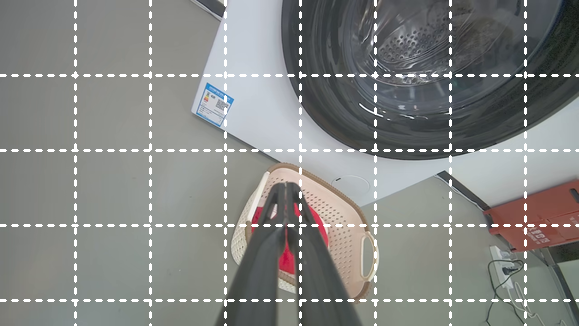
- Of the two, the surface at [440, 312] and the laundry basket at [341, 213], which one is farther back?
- the surface at [440, 312]
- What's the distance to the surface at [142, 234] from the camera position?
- 390mm
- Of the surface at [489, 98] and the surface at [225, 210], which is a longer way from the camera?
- the surface at [225, 210]
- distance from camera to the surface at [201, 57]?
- 697mm
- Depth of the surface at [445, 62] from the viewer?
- 400mm
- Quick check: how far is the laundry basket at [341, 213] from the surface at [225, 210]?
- 286mm
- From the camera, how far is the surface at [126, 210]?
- 396mm
